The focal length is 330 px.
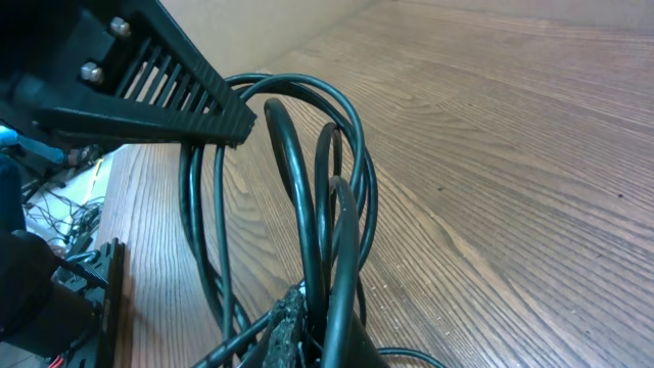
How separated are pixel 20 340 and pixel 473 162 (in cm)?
48.0

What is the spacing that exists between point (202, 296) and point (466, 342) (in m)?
0.27

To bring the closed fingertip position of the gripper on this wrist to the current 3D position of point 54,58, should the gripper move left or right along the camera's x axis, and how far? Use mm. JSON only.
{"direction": "left", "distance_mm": 89}

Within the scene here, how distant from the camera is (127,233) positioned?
518mm

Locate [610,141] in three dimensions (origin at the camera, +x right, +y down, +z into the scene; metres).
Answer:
(0.280, -0.040, 0.321)

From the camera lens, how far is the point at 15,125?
0.12 m

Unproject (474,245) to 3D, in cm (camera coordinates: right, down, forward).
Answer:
(13.5, 5.7, 29.6)

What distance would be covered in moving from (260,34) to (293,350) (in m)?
0.87

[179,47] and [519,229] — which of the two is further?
[519,229]

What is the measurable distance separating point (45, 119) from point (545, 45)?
22.71 inches

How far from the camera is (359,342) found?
0.06 m

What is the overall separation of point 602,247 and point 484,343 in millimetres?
122

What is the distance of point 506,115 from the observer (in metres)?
0.40

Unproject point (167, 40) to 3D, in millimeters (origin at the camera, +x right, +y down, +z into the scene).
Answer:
(-63, -57, 132)

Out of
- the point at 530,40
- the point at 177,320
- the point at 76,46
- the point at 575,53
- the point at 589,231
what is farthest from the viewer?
the point at 530,40

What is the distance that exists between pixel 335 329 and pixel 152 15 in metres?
0.13

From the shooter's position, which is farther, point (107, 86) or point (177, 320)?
point (177, 320)

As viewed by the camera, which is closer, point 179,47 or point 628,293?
point 179,47

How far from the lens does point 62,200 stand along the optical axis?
222.5 centimetres

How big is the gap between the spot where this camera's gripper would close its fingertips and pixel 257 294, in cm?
27.2

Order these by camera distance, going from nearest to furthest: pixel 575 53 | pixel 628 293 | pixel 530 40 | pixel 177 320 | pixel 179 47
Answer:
pixel 179 47, pixel 628 293, pixel 177 320, pixel 575 53, pixel 530 40

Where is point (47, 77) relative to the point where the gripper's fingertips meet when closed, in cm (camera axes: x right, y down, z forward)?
(-9.0, -6.9, 1.2)

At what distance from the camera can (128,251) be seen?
1.580ft

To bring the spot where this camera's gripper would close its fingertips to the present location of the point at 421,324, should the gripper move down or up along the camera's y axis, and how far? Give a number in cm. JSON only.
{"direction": "down", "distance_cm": 7.9}

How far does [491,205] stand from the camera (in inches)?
12.57

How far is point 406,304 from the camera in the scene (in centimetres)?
28.2

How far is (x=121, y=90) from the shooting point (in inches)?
4.96
